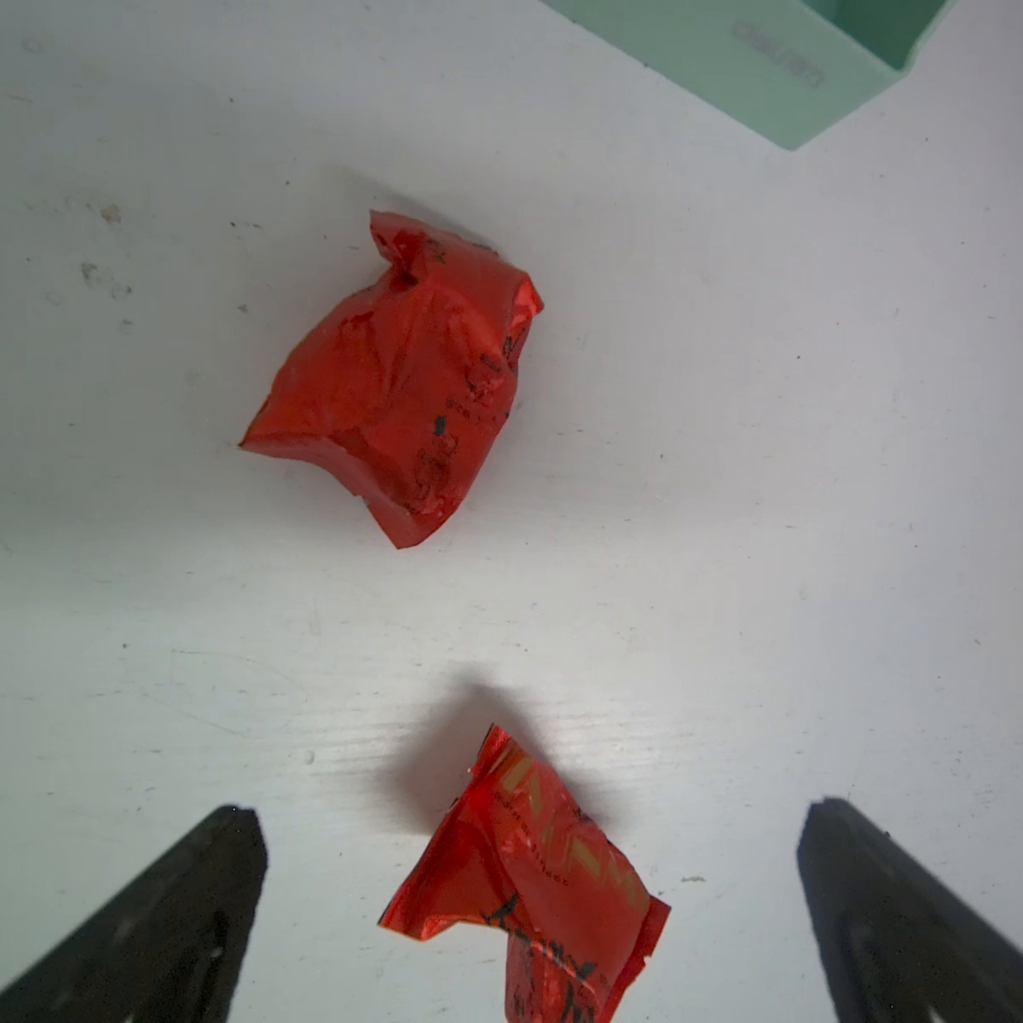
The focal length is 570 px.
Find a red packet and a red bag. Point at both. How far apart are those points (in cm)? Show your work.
Red packet: at (520, 868), depth ≈ 15.0 cm
Red bag: at (395, 389), depth ≈ 13.9 cm
Offset in the image plane ≈ 11.9 cm
Depth offset = 15.0 - 13.9 = 1.1 cm
Distance = √(offset in the image plane² + depth offset²) = √(11.9² + 1.1²) = 12.0 cm
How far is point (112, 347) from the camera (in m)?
0.148
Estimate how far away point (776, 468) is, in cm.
20.7
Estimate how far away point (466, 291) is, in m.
0.139
